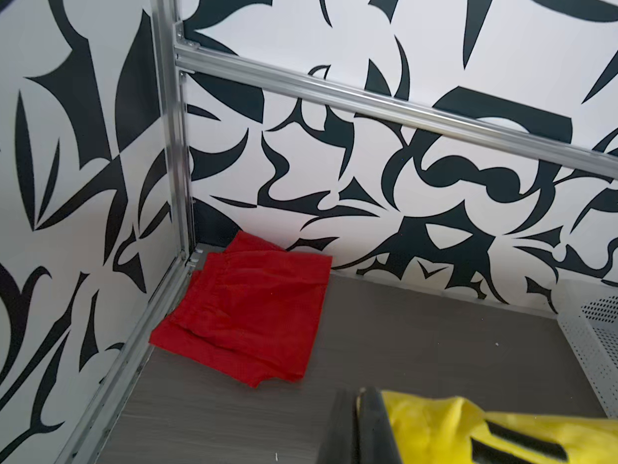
Give the depth of the red shorts at pixel (247, 315) relative to the camera. In centimetres, please.

67.5 centimeters.

From this vantage point, how far off is the spot at pixel (211, 184)? In centimetres, please.

76.0 centimeters.

I need to know: is the spot at pixel (217, 241) nearer the camera than the spot at pixel (238, 271) is? Yes or no?

No.

Tell me the distance from the viewpoint to the spot at pixel (425, 311). In centimetres, please.

77.7 centimeters.

Which object has the greater depth, the spot at pixel (323, 2) or the spot at pixel (370, 221)?

The spot at pixel (370, 221).

